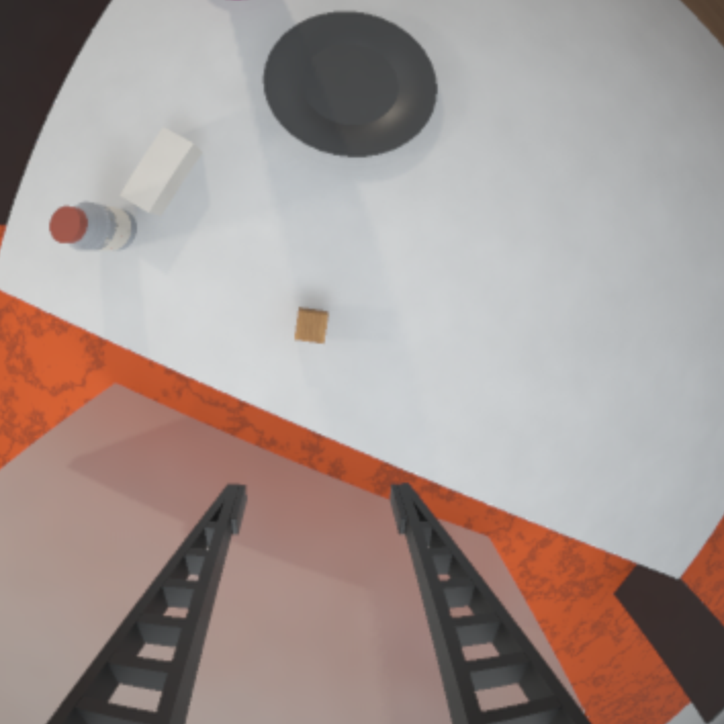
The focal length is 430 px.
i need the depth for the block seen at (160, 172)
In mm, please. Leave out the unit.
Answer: 325
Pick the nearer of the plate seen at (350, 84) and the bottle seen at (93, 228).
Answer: bottle
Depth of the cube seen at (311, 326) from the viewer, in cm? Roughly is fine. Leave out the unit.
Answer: 38
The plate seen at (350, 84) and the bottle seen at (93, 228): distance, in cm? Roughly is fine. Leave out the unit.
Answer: 27
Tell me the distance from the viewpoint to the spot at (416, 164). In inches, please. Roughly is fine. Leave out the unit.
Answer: 15
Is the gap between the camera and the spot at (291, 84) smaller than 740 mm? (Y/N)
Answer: Y.
